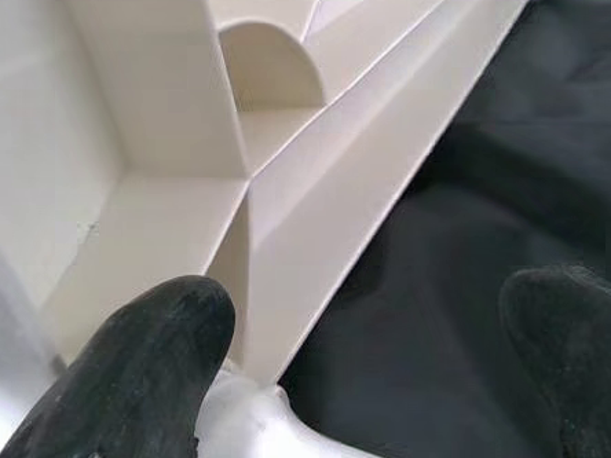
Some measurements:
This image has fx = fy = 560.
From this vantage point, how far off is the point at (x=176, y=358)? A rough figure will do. approx. 8 cm
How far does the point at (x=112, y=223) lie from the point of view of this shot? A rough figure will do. approx. 12 cm
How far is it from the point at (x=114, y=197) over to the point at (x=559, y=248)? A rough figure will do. approx. 13 cm
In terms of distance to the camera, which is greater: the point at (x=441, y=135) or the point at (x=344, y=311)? the point at (x=441, y=135)
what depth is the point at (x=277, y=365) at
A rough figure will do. approx. 16 cm
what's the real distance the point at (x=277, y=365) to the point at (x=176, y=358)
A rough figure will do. approx. 9 cm
